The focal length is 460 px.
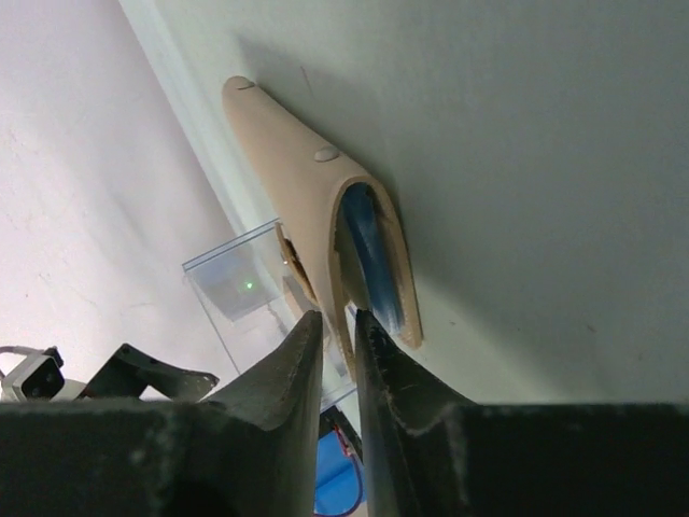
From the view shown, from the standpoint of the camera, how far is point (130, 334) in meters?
0.860

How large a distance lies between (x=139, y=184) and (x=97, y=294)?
212mm

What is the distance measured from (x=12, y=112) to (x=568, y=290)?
800 mm

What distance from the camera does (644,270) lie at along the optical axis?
0.059m

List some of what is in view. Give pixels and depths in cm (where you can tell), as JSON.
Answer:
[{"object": "card holder", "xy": [295, 162], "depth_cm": 14.6}, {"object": "clear box", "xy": [236, 280]}]

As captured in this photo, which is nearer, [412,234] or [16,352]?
[412,234]

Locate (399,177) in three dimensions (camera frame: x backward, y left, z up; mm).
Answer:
(-110, -13, 19)

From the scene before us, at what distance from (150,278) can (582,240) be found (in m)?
0.862

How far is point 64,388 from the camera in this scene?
1.530 ft

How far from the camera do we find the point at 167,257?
2.741ft

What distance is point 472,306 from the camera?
0.111m

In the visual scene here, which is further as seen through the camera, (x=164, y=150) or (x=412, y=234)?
(x=164, y=150)

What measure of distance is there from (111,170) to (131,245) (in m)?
0.132

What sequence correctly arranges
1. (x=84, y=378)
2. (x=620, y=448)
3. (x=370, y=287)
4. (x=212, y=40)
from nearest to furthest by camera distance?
(x=620, y=448) → (x=370, y=287) → (x=212, y=40) → (x=84, y=378)

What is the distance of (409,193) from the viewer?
110 millimetres

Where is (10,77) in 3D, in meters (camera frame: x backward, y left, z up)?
(-0.635, 0.466, 0.253)

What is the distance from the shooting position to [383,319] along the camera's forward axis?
0.144 meters

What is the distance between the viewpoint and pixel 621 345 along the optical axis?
2.74 inches
